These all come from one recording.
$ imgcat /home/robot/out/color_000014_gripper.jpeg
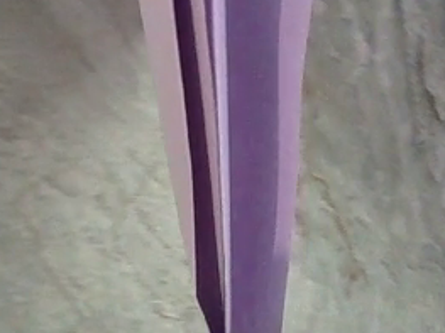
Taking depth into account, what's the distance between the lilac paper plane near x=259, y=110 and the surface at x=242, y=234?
0.020 meters
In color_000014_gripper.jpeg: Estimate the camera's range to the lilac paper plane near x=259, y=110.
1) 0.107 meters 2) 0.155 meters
1
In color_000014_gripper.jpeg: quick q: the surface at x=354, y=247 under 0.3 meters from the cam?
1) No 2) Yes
2
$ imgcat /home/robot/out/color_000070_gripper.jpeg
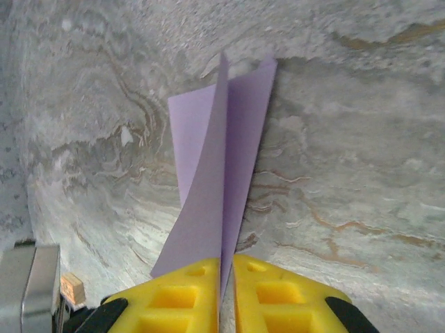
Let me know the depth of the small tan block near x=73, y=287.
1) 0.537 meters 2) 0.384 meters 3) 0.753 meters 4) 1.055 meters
2
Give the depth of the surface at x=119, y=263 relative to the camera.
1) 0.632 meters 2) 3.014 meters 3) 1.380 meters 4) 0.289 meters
4
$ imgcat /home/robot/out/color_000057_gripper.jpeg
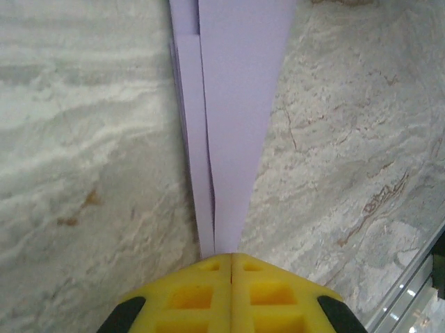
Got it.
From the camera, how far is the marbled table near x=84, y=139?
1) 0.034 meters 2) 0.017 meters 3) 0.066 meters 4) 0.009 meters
3
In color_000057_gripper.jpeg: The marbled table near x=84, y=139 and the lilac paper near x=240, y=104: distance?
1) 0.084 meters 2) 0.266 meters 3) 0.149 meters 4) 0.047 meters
4
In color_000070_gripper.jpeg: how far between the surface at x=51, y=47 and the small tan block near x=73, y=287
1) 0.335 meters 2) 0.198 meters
1
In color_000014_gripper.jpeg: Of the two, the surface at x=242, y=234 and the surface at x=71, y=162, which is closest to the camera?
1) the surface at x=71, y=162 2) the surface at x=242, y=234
2
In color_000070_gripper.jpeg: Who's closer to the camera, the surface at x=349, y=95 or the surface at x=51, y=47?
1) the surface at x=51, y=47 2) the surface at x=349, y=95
2
